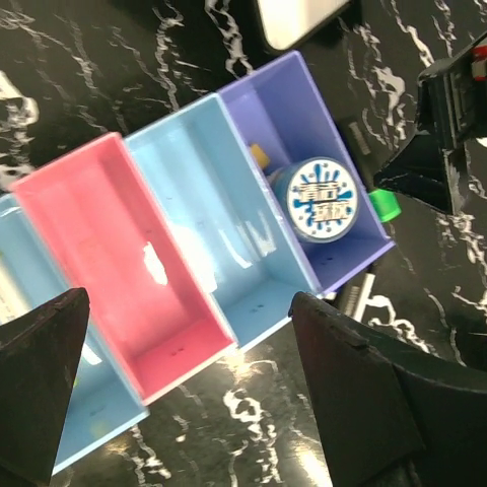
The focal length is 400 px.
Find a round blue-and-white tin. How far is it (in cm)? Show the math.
Pixel: (315, 190)
Edges: (302, 162), (340, 237)
Size in pixels = √((340 − 302)² + (237 − 162)²) = 84 px
Physical size ≈ 6.4 cm
Depth = focal length × physical size ÷ size in pixels = 400 × 6.4 ÷ 84 = 30.5 cm
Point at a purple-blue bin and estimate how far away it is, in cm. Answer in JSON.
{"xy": [277, 107], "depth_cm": 33.9}
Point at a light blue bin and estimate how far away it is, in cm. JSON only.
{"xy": [236, 240], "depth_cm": 35.2}
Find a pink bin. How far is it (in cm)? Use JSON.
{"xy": [89, 205], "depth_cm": 31.9}
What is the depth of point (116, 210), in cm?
32.4
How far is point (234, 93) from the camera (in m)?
0.309
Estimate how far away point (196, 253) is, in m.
0.345
